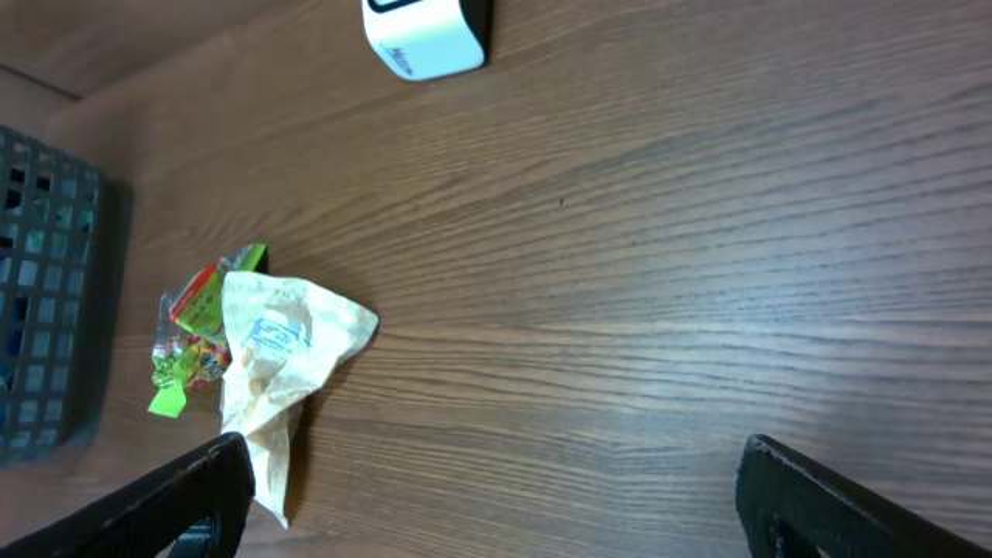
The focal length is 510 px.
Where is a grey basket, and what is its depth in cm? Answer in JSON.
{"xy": [64, 217], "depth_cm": 57.2}
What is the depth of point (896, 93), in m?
0.271
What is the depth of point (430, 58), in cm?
40.6
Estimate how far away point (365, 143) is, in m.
0.461
